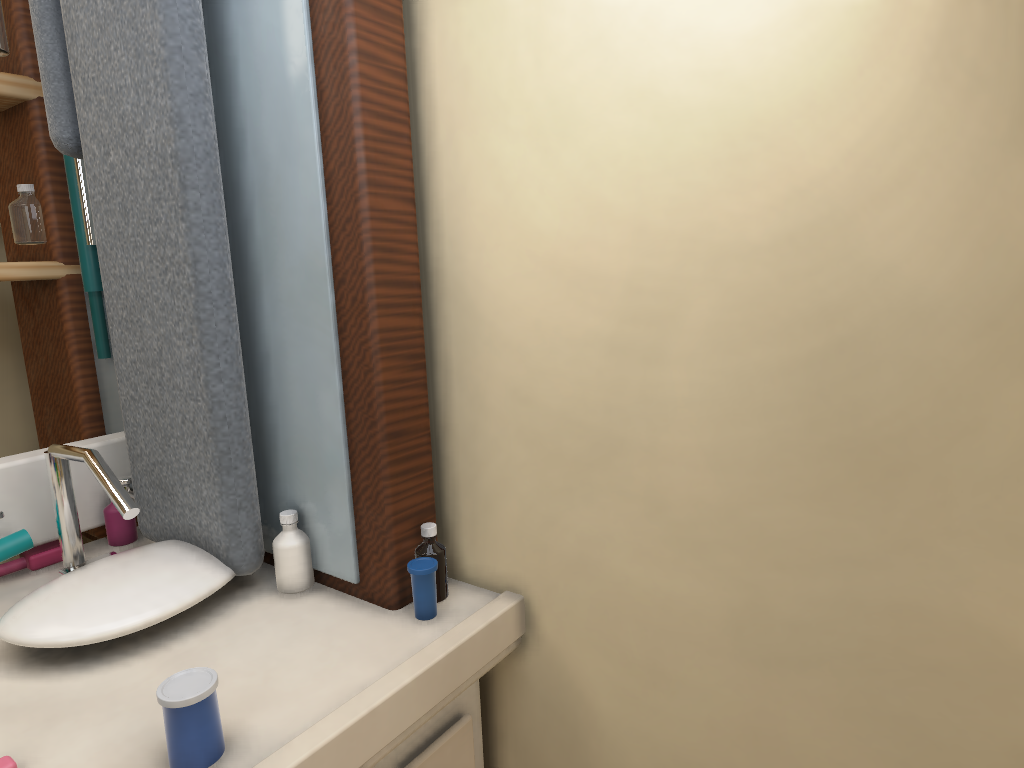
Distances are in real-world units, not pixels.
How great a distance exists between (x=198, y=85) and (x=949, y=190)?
1019 mm

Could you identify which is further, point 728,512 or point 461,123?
point 461,123

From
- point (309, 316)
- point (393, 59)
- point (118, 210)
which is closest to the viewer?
point (393, 59)

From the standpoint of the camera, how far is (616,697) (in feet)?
3.406

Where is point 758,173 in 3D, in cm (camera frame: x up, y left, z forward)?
(24.7, -28.9, 78.8)

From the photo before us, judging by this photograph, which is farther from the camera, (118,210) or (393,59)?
(118,210)

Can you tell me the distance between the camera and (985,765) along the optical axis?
753 mm

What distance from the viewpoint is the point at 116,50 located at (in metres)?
1.083

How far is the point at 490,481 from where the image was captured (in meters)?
1.115

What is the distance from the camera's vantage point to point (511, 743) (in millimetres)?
1191

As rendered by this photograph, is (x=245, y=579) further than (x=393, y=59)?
Yes

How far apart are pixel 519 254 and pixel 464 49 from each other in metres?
0.315

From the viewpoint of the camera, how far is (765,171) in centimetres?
78.3

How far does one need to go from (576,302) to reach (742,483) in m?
0.333

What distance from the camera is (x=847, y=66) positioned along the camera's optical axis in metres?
0.717

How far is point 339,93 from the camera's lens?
972mm

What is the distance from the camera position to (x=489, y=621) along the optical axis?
1.042 m

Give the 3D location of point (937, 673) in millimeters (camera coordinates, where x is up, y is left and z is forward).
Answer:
(-330, -485, 766)

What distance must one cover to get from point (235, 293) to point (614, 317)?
2.264 feet

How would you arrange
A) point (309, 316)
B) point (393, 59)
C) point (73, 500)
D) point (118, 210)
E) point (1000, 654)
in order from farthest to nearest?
point (73, 500) > point (118, 210) > point (309, 316) > point (393, 59) > point (1000, 654)

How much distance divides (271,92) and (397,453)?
597 mm

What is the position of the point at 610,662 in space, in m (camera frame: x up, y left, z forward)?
(-0.429, -0.152, 1.034)

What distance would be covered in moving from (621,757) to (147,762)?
67.0 centimetres
